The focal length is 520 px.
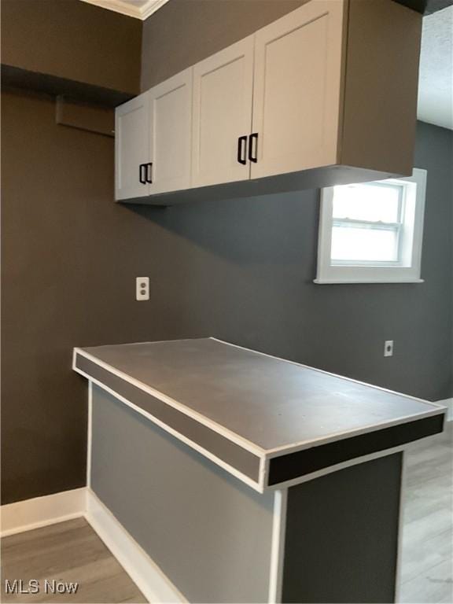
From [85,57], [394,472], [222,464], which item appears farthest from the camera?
[85,57]

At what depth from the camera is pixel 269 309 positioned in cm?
319

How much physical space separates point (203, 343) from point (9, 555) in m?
1.33

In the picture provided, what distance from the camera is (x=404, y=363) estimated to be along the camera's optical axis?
4.11 meters

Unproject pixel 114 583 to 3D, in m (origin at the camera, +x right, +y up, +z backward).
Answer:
(-0.47, -1.17, -2.16)

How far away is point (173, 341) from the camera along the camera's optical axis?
9.18 ft

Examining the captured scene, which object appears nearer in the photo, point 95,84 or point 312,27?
point 312,27

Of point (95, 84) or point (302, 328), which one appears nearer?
point (95, 84)

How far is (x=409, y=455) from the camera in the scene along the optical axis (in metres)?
3.60

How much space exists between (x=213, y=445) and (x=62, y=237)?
4.83ft

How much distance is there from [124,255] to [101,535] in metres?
1.38

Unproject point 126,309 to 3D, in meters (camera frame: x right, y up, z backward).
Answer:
(-0.52, -0.04, -2.70)

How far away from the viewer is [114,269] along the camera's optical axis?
2658 millimetres

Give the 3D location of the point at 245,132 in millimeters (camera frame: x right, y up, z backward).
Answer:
(66, 585, -1787)

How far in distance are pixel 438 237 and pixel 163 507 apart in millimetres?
3317

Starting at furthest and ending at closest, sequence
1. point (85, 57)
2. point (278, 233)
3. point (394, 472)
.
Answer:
point (278, 233), point (85, 57), point (394, 472)

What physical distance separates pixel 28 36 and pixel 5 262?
97 cm

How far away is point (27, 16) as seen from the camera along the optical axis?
85.4 inches

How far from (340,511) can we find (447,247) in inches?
133

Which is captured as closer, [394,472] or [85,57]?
[394,472]

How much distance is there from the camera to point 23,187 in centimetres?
242

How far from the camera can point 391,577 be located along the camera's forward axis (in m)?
1.77

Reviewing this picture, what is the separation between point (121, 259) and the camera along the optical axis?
105 inches
